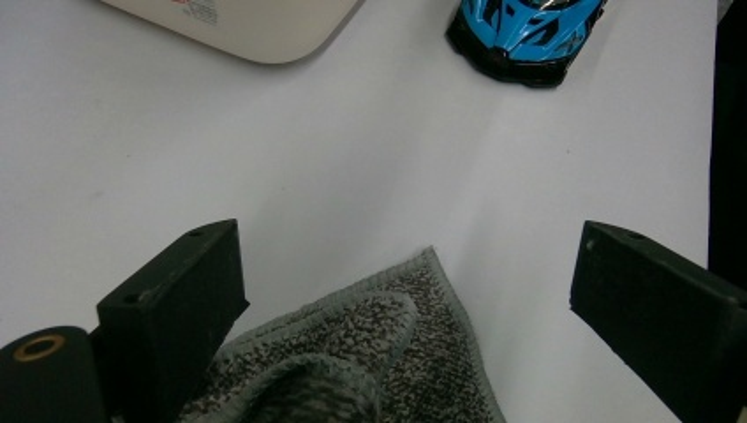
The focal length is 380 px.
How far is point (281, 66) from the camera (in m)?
0.202
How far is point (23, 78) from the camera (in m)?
0.194
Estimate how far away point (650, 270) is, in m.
0.075
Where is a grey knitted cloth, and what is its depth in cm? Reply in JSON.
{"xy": [367, 356], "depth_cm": 9.9}
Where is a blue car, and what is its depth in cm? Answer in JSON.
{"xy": [520, 39], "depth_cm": 19.0}
